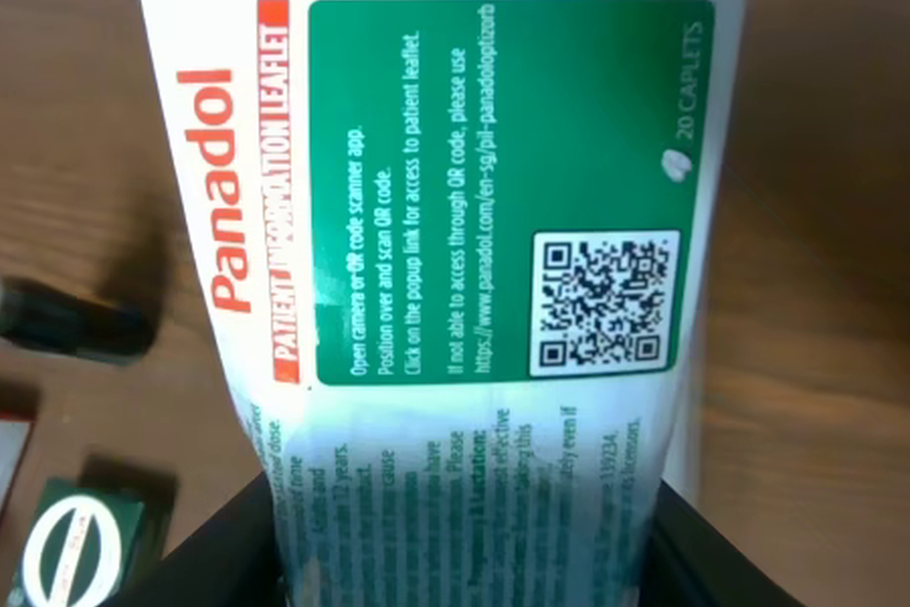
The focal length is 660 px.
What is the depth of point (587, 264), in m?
0.06
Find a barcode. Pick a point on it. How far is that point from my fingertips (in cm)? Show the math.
Where the fingertips would meet: at (457, 507), depth: about 9.5 cm
Barcode: at (601, 270), depth: about 6.4 cm
Ahead = object depth - fingertip depth = 6.4 - 9.5 = -3.1 cm
Right of the fingertips: about 1.4 cm
Down from the fingertips: about -3.4 cm
Distance = sqrt(ahead^2 + right^2 + down^2) = sqrt((-3.1)^2 + 1.4^2 + (-3.4)^2) = 4.8 cm
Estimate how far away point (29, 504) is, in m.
0.36
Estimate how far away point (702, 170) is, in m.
0.06
